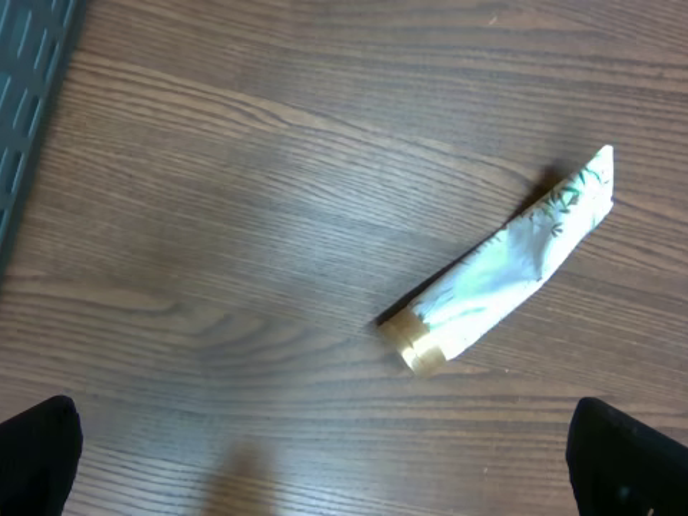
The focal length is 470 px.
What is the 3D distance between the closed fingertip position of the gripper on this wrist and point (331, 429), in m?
0.281

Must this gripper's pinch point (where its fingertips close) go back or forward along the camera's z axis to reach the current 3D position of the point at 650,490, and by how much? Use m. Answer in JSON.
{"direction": "back", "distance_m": 0.026}

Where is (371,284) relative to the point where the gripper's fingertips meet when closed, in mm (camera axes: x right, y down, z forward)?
(27, -14, 263)

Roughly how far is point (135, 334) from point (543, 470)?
1.121 ft

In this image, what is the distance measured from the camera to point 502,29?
366 mm

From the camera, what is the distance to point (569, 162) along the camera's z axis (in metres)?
0.379

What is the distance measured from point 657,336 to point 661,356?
17mm

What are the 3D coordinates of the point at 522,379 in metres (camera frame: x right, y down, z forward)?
(0.142, 0.097, 0.380)

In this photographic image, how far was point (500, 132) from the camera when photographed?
369 mm

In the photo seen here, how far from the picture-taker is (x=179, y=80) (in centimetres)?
33.1

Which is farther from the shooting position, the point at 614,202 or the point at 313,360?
the point at 614,202

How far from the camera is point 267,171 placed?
13.50 inches

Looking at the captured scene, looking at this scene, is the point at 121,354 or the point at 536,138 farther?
the point at 536,138

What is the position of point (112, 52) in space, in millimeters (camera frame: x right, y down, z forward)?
(-166, -148, 323)

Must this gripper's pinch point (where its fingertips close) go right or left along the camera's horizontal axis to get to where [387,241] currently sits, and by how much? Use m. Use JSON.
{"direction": "right", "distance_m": 0.039}

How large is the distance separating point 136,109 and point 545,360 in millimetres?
369

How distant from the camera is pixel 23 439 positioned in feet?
0.243

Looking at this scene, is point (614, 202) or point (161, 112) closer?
point (161, 112)

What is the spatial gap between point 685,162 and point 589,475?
404 mm

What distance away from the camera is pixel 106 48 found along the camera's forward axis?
0.322m

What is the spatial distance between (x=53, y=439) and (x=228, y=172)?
27.5 cm

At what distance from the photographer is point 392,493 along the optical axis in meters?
0.368

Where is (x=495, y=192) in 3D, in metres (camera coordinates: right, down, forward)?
(0.117, -0.051, 0.370)

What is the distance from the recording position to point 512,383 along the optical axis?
0.379 metres

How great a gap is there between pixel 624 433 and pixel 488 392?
315 mm
